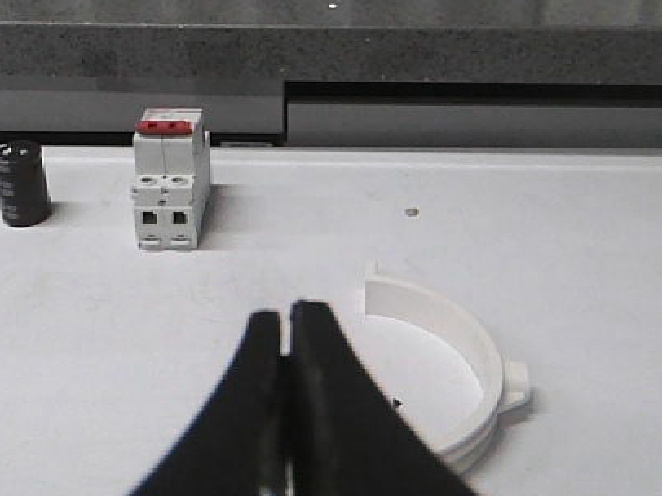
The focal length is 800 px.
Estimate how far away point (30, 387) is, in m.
0.374
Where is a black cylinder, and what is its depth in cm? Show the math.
Position in the image: (17, 160)
Edge pixels: (13, 143), (30, 226)
Apparent size = √((30 − 13)² + (226 − 143)²) = 85 px
Actual size ≈ 5.3 cm
Distance from the camera = focal length × actual size / apparent size = 800 × 5.3 / 85 = 49.9 cm
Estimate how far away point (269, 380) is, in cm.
9.1
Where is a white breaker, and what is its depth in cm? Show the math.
Position in the image: (172, 142)
Edge pixels: (170, 108), (170, 248)
Apparent size = 248 − 108 = 140 px
Actual size ≈ 8.4 cm
Distance from the camera = focal length × actual size / apparent size = 800 × 8.4 / 140 = 48.0 cm
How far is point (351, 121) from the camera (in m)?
0.593
